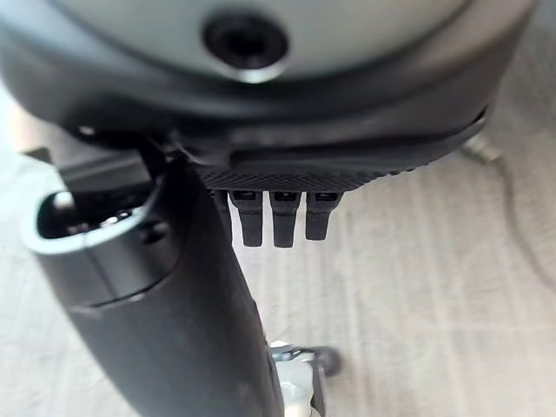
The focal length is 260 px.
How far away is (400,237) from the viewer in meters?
0.640

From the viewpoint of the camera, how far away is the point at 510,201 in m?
0.648

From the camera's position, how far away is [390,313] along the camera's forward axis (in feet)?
1.896

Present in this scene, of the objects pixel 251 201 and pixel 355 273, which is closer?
pixel 251 201

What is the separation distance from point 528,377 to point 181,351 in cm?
74.4

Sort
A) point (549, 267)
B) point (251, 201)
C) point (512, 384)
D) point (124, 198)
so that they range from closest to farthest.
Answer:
1. point (124, 198)
2. point (251, 201)
3. point (512, 384)
4. point (549, 267)

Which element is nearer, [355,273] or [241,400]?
[241,400]

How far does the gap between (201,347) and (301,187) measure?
60mm

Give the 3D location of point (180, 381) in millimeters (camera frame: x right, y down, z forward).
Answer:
(-24, 40, 64)

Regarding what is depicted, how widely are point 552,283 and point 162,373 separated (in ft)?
2.685

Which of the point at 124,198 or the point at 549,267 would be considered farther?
the point at 549,267

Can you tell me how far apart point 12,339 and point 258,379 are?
3.012 feet

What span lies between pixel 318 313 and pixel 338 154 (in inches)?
22.84

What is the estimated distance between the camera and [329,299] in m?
0.602

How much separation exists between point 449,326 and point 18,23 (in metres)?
0.710

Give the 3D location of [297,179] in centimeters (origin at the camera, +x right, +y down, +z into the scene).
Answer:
(0.7, -1.3, 8.9)

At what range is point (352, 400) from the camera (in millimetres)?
526

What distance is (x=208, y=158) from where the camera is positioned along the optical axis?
6.5 centimetres

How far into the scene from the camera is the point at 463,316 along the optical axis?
0.562 meters

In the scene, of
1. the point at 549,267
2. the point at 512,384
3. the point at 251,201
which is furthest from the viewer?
the point at 549,267

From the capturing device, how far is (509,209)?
64.0cm

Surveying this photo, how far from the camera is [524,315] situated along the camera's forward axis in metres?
0.549

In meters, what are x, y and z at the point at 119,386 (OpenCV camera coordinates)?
(-0.038, 0.041, 0.063)
